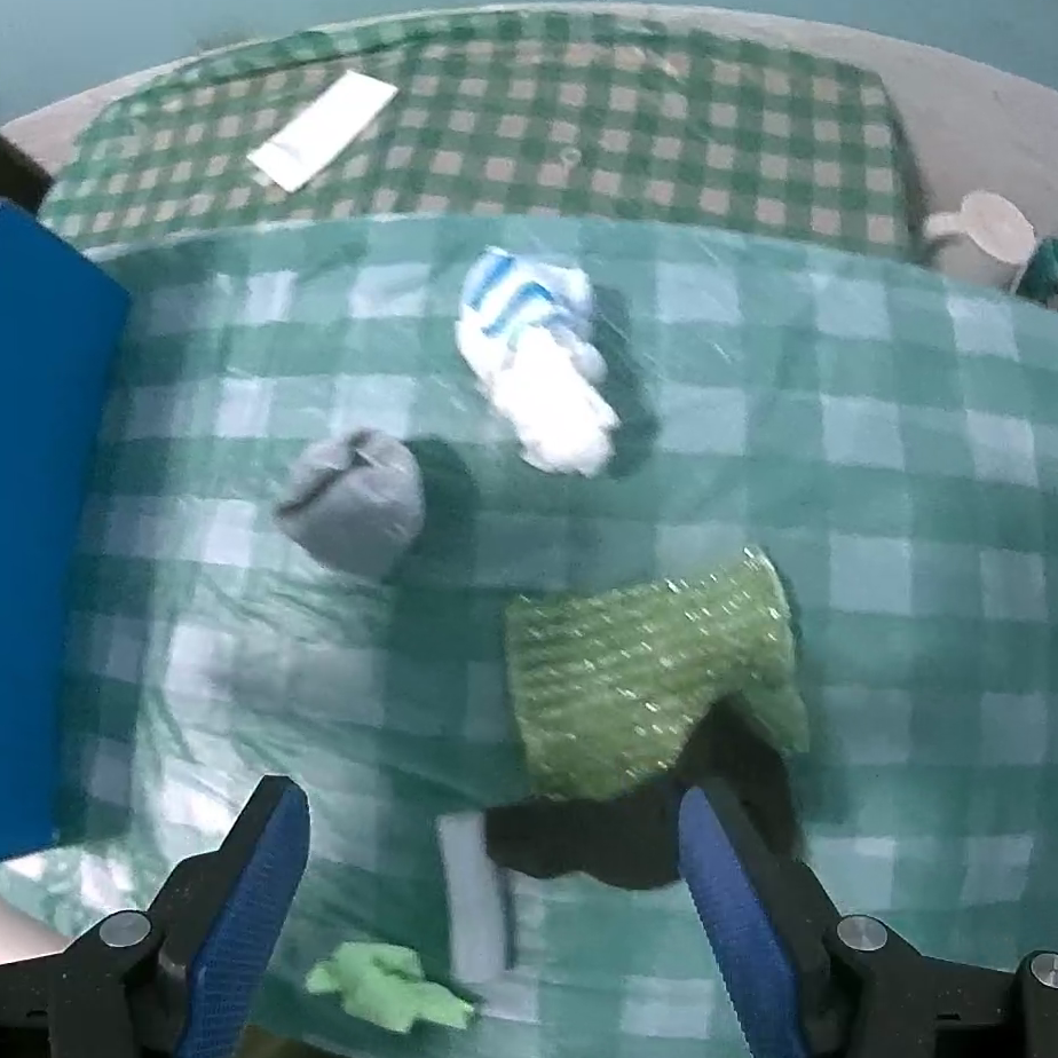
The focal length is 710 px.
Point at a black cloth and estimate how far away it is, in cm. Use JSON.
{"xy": [600, 834], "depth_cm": 23.6}
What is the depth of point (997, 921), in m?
0.22
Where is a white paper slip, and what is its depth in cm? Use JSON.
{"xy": [323, 129], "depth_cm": 71.2}
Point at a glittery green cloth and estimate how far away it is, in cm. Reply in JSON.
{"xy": [634, 674], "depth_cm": 25.2}
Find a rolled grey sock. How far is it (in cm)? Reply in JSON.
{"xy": [356, 503], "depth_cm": 24.5}
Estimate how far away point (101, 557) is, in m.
0.32
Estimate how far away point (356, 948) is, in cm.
26.1
